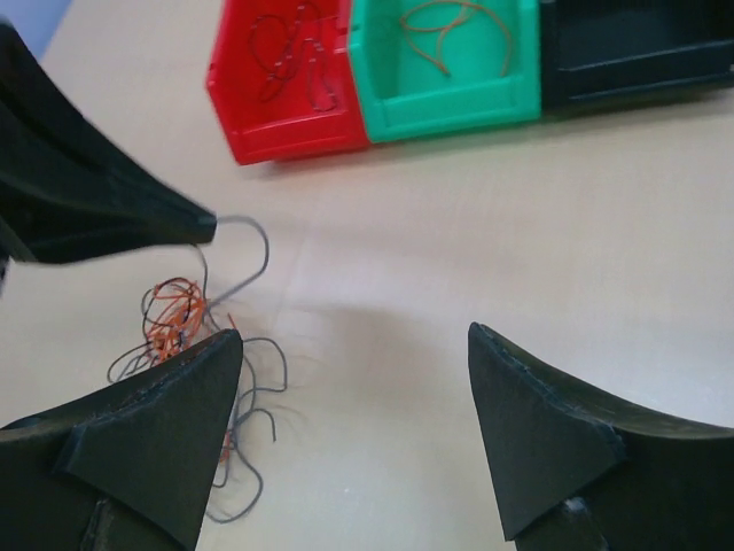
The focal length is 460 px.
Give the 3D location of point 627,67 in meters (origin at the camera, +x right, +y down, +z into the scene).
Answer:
(0.157, -0.128, 0.272)

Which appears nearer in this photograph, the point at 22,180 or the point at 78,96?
the point at 22,180

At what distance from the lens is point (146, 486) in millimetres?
86

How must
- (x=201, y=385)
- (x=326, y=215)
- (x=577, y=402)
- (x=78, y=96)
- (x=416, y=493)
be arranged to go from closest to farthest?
(x=577, y=402)
(x=201, y=385)
(x=416, y=493)
(x=326, y=215)
(x=78, y=96)

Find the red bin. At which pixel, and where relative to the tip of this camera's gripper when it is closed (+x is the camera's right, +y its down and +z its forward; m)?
(293, 132), offset (-0.054, -0.133, 0.204)

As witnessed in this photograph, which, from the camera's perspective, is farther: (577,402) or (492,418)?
(492,418)

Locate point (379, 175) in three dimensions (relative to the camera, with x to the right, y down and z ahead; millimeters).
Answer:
(8, -82, 360)

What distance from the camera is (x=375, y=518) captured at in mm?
279

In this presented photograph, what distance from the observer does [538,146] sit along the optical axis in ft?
1.052

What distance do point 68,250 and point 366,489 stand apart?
0.709ft

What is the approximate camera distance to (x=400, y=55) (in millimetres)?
385

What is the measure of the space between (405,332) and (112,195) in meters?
0.194

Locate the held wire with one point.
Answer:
(267, 249)

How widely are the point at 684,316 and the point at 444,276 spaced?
143 millimetres

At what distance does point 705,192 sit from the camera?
0.273m

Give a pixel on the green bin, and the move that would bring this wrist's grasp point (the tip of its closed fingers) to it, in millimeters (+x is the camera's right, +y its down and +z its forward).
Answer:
(453,113), offset (63, -133, 162)

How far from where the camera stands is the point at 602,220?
28.9 cm

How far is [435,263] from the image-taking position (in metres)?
0.320

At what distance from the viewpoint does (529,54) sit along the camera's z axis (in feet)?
0.917

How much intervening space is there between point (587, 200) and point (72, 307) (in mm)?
458
